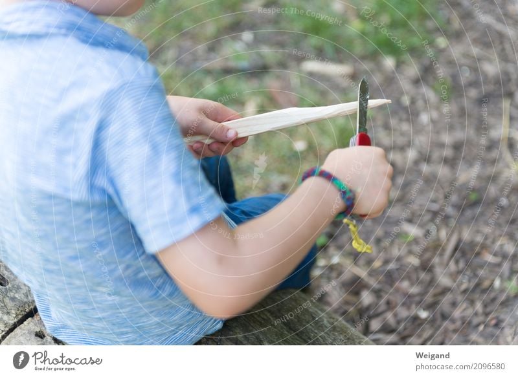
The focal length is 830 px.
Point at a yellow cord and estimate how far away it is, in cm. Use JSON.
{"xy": [357, 238], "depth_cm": 99.1}
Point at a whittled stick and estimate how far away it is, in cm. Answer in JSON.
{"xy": [286, 119], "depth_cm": 92.3}
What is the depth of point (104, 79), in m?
0.749
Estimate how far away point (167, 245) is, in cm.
77.0
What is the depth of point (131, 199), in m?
0.765
